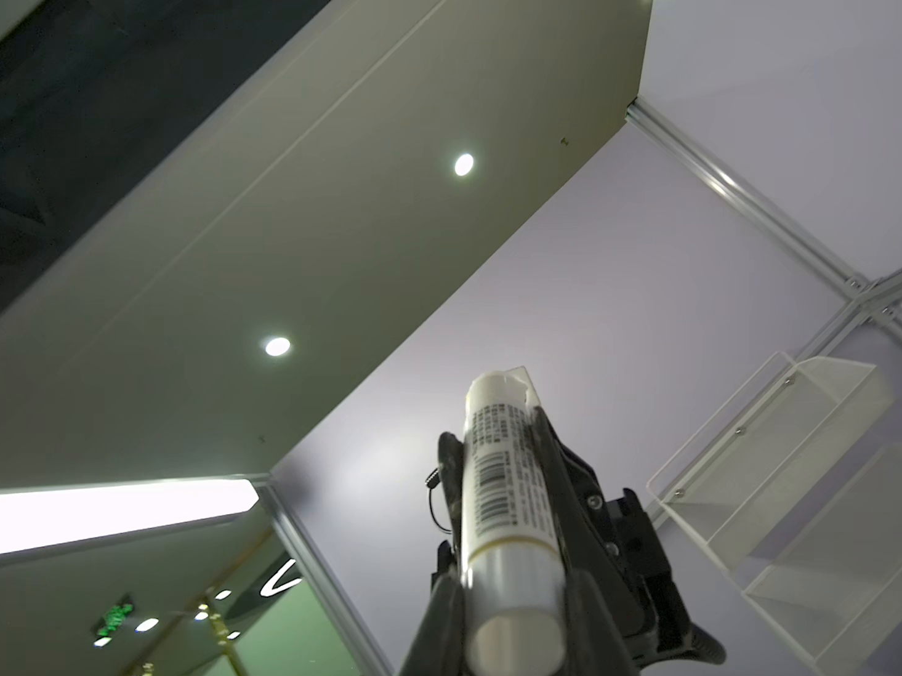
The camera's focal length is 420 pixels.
Determine the displacement, expressed in the gripper frame, that brings the fingertips to the white glue stick at [512, 565].

0.0in to the left, 0.6in up and 0.1in back

